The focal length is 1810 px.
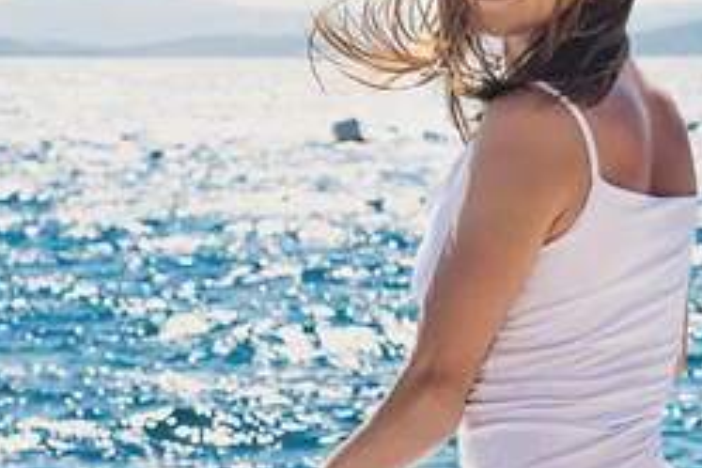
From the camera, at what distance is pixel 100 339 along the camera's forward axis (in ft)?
57.1

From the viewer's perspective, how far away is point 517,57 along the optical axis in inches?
124

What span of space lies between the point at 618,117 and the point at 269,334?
48.4ft

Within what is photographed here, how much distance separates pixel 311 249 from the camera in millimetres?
25641

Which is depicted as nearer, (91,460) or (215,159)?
(91,460)

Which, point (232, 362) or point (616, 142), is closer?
point (616, 142)

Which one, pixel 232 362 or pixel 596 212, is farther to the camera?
pixel 232 362

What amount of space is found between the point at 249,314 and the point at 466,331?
16.1 metres

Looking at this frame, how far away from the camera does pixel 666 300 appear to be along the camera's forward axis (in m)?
3.19

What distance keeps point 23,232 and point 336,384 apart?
1420 cm

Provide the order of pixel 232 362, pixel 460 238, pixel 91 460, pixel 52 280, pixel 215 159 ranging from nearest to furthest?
pixel 460 238, pixel 91 460, pixel 232 362, pixel 52 280, pixel 215 159

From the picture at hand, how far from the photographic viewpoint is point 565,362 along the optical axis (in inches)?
124

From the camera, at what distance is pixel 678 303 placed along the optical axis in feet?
10.7

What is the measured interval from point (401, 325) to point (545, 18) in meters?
15.3

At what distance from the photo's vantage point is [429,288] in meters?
3.10

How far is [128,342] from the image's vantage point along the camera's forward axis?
17.2 metres

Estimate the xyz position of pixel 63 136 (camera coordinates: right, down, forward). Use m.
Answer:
(-9.76, -3.29, 62.42)

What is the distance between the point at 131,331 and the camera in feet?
58.8

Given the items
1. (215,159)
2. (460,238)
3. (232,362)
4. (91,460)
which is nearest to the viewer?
(460,238)

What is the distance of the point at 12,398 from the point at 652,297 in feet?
38.0

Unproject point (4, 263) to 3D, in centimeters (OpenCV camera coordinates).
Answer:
(-448, 39, 2375)

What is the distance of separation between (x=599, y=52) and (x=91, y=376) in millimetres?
12598

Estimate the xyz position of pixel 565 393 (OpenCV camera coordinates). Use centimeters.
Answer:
(38, 28, 318)
